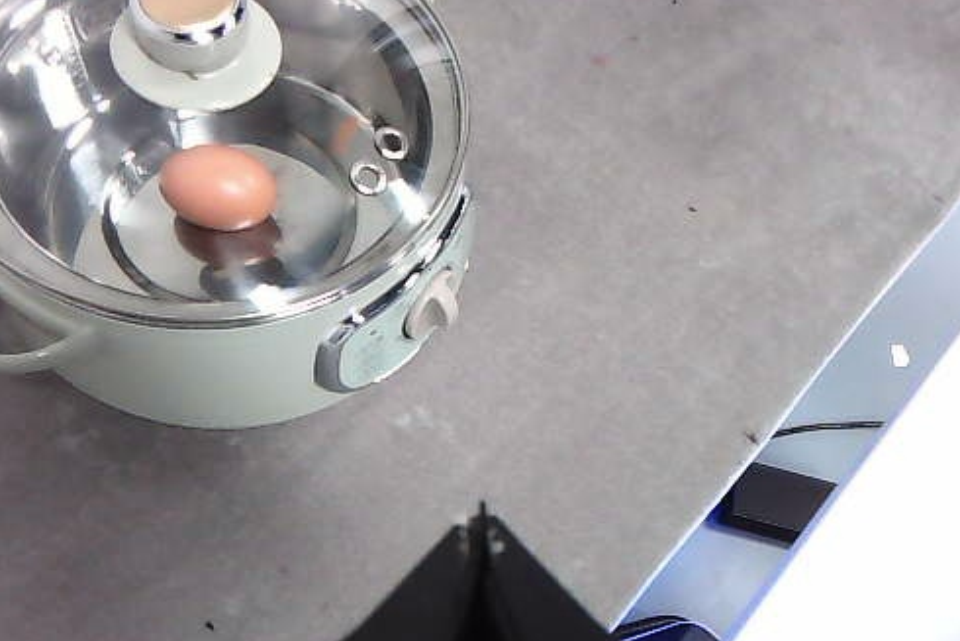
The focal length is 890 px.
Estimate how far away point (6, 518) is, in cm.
45.6
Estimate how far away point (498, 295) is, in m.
0.549
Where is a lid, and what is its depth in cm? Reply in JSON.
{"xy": [48, 136], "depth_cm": 43.7}
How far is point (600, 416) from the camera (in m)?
0.525
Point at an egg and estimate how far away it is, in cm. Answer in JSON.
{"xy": [214, 185], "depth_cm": 44.0}
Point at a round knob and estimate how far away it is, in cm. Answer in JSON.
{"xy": [187, 8], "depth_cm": 35.4}
